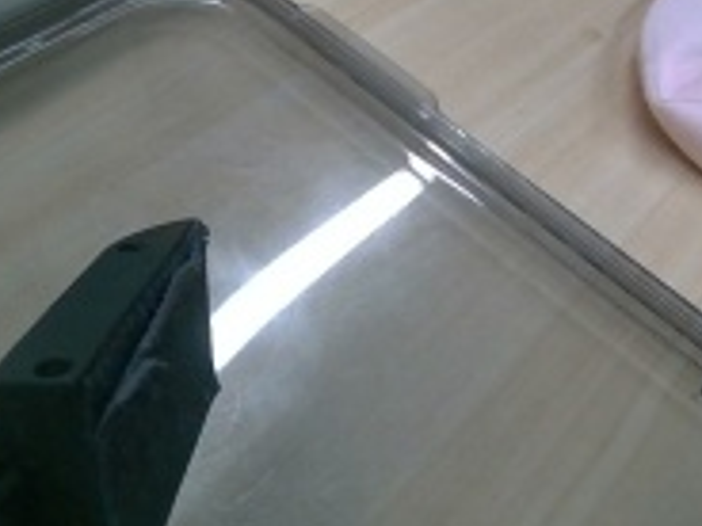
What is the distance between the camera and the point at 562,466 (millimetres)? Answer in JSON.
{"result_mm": 152}
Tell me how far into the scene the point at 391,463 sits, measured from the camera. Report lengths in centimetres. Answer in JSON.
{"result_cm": 15}
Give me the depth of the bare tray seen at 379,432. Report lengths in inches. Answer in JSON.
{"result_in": 6}
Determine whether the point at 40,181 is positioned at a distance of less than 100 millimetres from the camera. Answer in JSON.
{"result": false}
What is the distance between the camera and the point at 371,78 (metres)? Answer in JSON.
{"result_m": 0.19}
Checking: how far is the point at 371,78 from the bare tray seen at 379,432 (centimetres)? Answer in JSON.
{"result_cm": 9}
